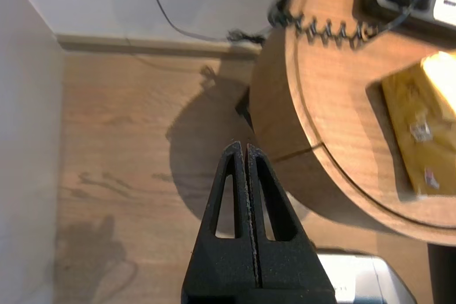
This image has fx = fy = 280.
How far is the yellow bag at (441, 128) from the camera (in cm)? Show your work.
Real size: about 13.4 cm
Edges: (441, 52), (441, 194)
Apparent size = 194 - 52 = 142 px
Depth = focal length * real size / apparent size = 280 * 13.4 / 142 = 26.4 cm
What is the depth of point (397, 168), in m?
0.308
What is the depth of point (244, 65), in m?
0.878
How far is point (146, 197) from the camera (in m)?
0.775
